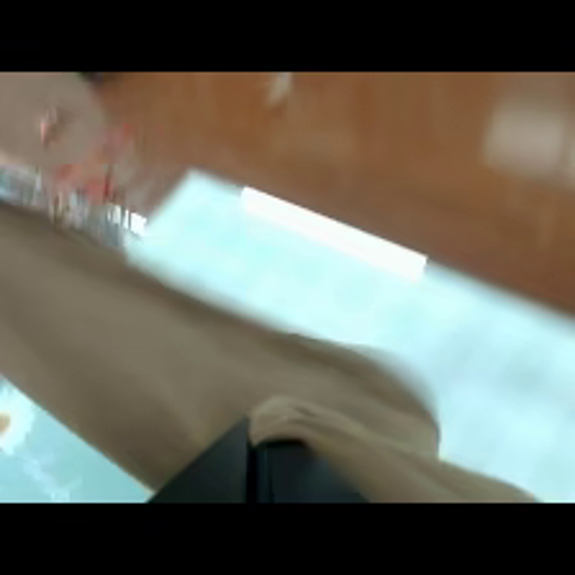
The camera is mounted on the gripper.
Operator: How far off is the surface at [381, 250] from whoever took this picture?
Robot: 78.6 centimeters
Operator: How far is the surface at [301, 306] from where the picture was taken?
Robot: 78.3 centimeters
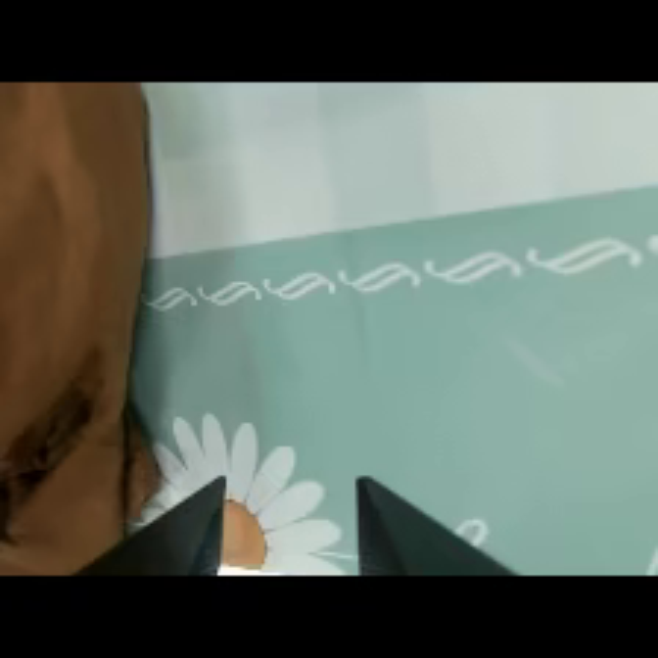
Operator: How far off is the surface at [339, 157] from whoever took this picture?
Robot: 25.3 centimeters
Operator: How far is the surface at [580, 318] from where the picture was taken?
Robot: 22.0 centimeters
